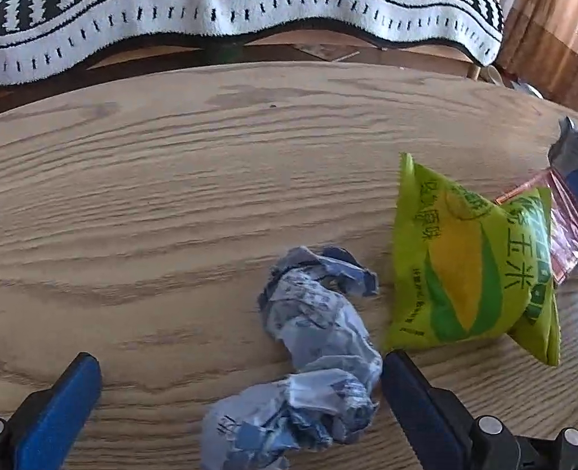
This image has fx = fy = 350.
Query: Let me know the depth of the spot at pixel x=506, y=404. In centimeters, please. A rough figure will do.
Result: 11 cm.
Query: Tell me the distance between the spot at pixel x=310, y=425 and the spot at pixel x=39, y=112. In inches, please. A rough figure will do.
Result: 10 in.
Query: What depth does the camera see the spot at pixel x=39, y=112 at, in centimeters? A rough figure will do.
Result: 20 cm.
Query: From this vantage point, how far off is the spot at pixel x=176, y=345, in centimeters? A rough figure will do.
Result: 12 cm.
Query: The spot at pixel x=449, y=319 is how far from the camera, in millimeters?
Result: 110 mm.
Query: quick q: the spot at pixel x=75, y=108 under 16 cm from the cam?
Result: No.
